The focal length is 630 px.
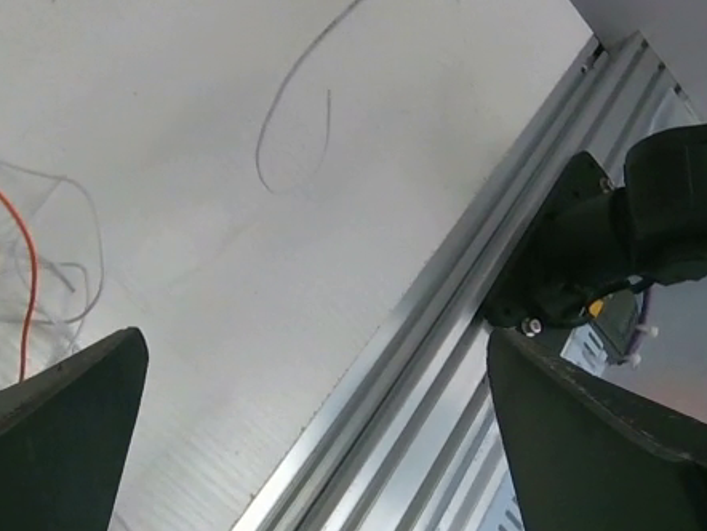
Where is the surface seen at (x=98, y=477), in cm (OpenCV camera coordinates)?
(-4.9, 4.1, 11.7)

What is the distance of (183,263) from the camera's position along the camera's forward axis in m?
0.329

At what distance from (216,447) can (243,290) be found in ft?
0.277

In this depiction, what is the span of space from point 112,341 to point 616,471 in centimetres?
9.8

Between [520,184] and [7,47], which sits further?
[520,184]

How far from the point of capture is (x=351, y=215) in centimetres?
39.9

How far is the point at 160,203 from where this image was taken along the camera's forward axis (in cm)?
33.1

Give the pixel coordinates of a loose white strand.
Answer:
(274, 111)

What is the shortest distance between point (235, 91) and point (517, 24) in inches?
11.68

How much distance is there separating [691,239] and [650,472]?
1.132 feet

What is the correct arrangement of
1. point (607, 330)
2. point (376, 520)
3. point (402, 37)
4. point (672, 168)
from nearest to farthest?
point (376, 520)
point (672, 168)
point (402, 37)
point (607, 330)

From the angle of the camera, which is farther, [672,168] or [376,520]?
[672,168]

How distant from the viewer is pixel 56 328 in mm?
286

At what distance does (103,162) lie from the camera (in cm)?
31.9

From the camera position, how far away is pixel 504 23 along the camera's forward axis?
21.40 inches

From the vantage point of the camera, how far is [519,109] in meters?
0.523

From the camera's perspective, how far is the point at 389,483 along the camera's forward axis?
1.193 feet

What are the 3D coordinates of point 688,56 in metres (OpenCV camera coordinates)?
(0.340, -0.212, 0.653)
